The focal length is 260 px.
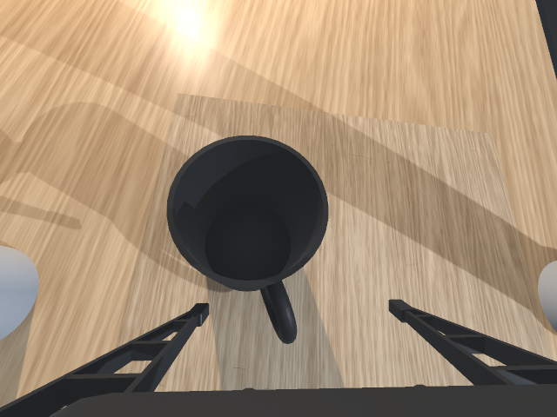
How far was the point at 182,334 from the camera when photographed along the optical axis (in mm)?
107

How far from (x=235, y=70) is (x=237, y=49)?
0.035 m

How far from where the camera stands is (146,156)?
0.846 ft

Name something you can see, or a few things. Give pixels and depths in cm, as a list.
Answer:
- mug (249, 218): 24.4 cm

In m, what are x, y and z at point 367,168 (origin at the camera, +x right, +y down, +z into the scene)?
(0.099, -0.044, 0.283)

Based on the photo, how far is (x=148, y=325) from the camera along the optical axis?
0.686 feet

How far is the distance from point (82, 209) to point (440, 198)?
1.187ft

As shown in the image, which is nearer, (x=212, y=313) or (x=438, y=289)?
(x=212, y=313)

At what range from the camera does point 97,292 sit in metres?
0.213

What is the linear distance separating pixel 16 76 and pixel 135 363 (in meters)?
0.318

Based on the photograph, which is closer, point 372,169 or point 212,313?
point 212,313

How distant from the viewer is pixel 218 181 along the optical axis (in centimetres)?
18.3

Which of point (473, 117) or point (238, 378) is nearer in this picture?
point (238, 378)

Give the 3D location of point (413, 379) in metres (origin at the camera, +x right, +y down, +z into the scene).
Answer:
(0.116, 0.147, 0.219)

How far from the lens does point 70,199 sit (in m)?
0.235

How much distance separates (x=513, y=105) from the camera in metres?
0.345

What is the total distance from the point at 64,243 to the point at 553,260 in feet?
1.589

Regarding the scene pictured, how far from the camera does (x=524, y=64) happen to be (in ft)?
1.232
